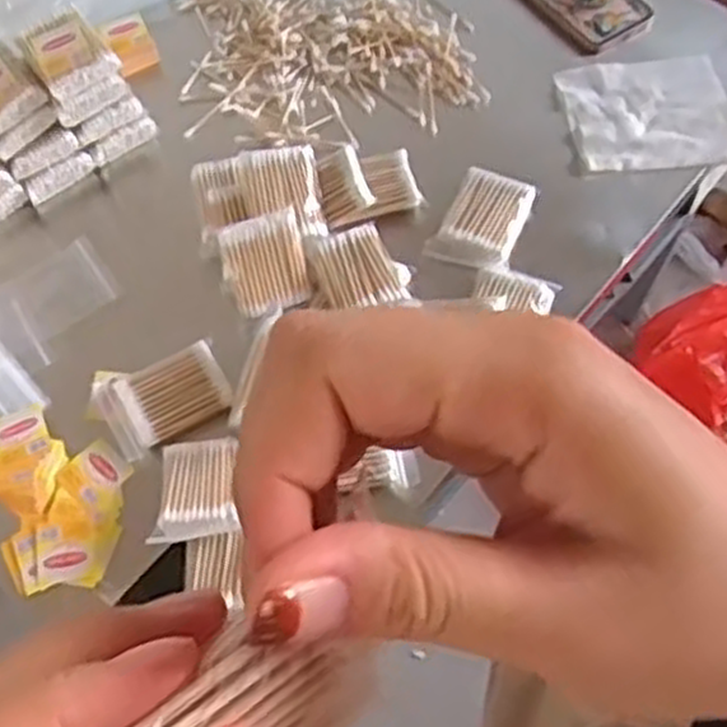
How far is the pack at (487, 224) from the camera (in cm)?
73.7
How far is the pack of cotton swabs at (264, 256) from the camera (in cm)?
69.0
